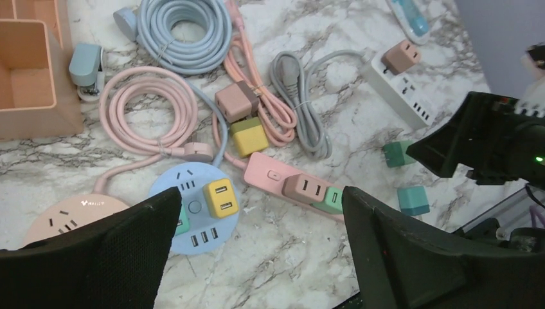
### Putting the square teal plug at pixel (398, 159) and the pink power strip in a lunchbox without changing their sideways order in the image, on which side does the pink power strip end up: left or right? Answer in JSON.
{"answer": "left"}

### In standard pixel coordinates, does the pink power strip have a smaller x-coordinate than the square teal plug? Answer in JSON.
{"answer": "yes"}

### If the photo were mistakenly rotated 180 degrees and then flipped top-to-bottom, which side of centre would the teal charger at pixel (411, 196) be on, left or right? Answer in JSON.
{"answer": "left"}

